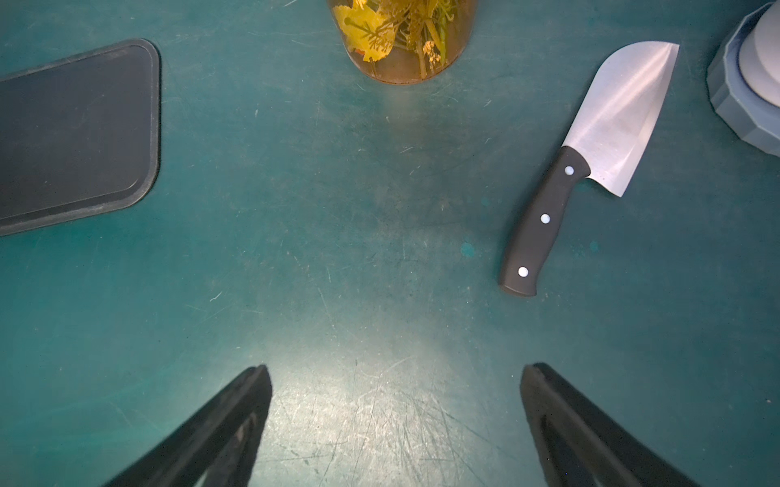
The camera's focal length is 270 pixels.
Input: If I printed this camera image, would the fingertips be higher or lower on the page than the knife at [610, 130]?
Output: Lower
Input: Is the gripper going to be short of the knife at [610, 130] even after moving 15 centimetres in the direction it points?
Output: Yes
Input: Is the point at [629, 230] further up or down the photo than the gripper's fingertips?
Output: Up
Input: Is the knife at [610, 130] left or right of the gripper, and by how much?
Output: 20.2 centimetres to the right
